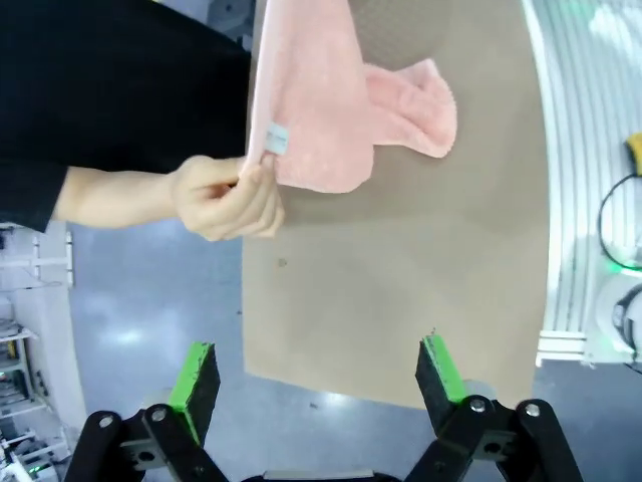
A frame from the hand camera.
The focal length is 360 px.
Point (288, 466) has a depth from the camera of 1.804 m.
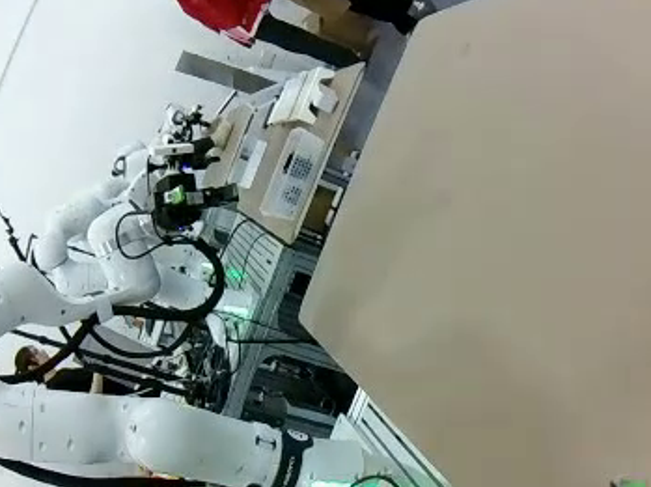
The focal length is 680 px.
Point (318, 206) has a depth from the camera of 2.173 m.
